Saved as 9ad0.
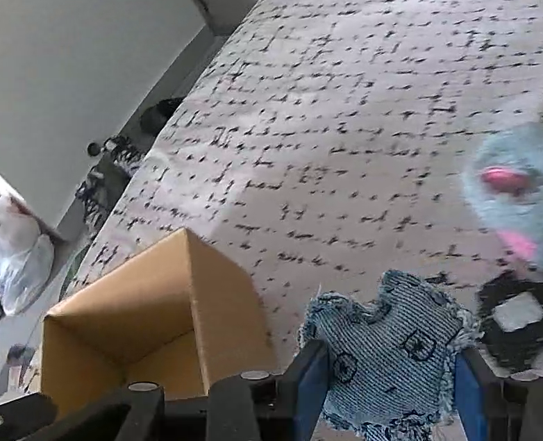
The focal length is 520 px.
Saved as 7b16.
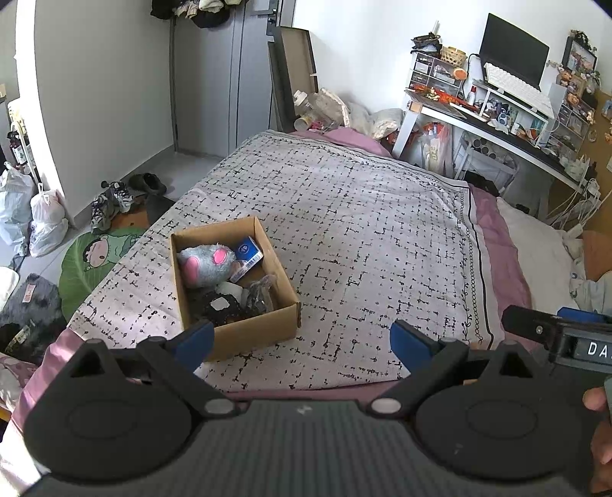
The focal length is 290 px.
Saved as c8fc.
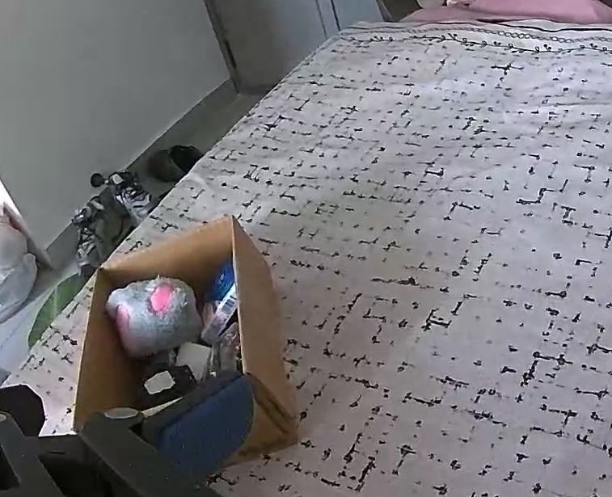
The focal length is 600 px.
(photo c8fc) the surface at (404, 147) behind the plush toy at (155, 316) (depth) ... 18.6 centimeters
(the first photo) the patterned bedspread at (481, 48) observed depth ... 43.3 centimeters
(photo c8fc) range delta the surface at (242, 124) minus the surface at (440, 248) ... 31.5 centimeters
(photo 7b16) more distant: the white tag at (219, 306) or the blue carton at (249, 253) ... the blue carton
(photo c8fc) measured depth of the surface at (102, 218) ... 155.9 centimeters
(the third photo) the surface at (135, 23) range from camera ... 168.5 centimeters
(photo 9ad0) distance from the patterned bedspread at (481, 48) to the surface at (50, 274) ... 133.9 centimeters
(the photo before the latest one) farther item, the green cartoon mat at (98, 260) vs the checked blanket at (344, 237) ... the green cartoon mat
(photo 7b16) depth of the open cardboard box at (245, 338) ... 35.6 centimeters
